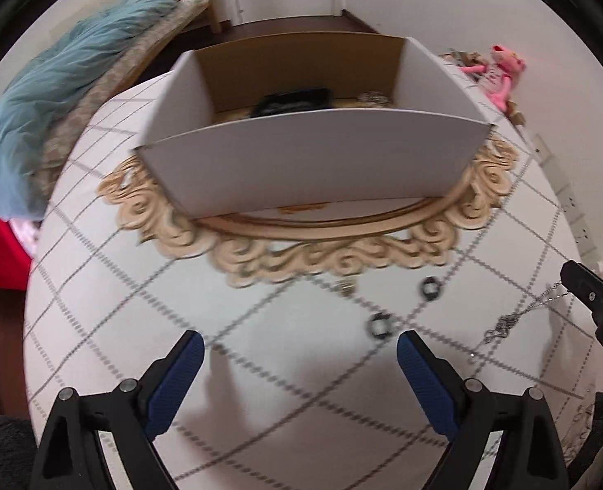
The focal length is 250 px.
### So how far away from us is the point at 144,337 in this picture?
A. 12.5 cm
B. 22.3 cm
A. 12.5 cm

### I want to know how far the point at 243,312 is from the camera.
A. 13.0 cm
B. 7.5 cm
A. 13.0 cm

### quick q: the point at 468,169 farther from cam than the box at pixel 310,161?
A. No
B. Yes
B. Yes

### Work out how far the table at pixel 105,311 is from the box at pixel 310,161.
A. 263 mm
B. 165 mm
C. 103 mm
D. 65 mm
B. 165 mm

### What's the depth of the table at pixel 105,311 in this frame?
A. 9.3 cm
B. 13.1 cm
B. 13.1 cm

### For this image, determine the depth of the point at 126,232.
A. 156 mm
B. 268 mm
A. 156 mm

